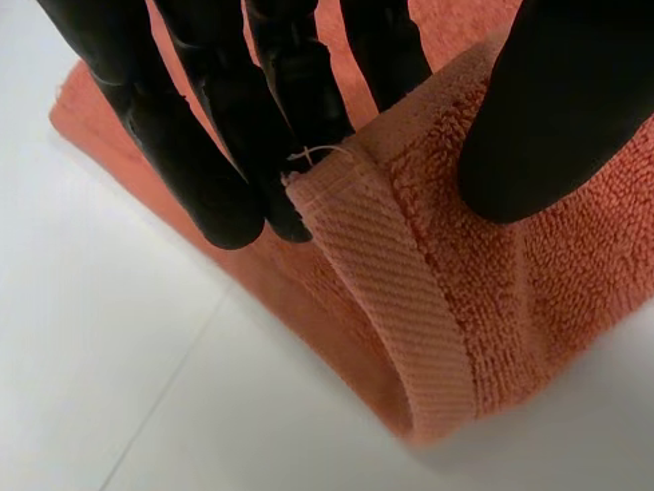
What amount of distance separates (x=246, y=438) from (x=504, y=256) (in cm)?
11.1

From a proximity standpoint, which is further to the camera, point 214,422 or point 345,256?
point 214,422

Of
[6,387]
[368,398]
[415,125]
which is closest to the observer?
[415,125]

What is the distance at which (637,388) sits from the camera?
4.85 inches

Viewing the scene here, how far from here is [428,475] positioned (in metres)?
0.143

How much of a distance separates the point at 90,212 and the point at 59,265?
0.031 meters

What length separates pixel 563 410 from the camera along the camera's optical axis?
130 millimetres

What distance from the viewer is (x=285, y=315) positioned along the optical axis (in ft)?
0.622

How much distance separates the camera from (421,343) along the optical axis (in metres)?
0.117

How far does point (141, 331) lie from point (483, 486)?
151mm

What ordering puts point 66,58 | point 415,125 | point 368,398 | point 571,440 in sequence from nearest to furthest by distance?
point 415,125, point 571,440, point 368,398, point 66,58

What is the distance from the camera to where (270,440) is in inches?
6.85

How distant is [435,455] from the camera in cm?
14.4

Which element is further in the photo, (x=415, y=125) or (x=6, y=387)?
(x=6, y=387)

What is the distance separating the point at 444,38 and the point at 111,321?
18.2cm

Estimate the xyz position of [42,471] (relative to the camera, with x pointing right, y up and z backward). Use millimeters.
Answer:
(-118, -94, -222)

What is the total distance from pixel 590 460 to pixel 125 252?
207 mm

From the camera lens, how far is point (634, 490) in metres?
0.117

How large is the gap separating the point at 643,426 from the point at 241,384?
4.97 inches

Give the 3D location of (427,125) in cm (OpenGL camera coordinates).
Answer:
(2.0, 2.4, -10.3)

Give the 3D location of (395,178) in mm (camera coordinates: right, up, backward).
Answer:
(13, 13, -102)

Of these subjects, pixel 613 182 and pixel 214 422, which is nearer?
pixel 613 182

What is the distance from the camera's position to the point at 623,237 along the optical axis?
0.134 metres
